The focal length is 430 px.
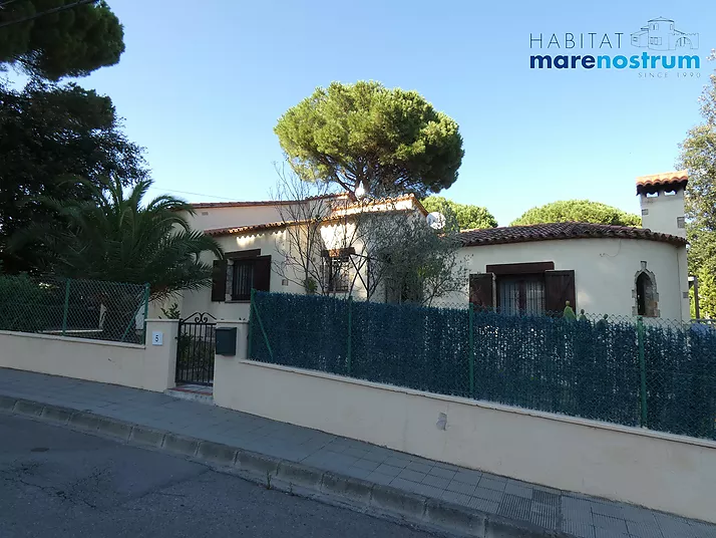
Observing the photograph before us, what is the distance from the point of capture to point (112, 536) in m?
3.15

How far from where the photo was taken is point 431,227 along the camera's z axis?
8.59 m

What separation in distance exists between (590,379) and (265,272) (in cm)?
1027

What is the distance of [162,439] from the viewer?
5344 mm

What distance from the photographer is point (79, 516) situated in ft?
11.2

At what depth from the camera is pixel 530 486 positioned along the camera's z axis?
14.3ft

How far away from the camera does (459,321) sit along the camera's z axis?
17.0 ft

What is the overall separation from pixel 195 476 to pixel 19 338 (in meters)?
7.08

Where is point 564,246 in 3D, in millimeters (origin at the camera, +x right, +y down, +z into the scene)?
(5196, -569, 10750)

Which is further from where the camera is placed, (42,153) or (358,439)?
(42,153)

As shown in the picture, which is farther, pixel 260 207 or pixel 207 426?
pixel 260 207

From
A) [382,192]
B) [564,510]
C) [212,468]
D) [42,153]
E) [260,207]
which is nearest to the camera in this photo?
[564,510]

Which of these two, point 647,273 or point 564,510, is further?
point 647,273

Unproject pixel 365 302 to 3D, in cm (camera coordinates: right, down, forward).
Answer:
(10, 46, 587)

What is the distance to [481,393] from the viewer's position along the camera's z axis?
192 inches

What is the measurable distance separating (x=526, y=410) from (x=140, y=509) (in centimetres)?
380

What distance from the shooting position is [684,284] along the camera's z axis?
11281 mm

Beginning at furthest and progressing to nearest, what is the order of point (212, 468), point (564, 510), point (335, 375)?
point (335, 375), point (212, 468), point (564, 510)

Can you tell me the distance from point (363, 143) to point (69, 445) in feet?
50.6

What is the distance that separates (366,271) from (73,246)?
732 cm

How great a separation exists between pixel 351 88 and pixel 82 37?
408 inches

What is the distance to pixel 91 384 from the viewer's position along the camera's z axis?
7797 millimetres

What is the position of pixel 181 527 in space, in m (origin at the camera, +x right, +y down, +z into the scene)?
(-1.40, 2.04, 3.36)
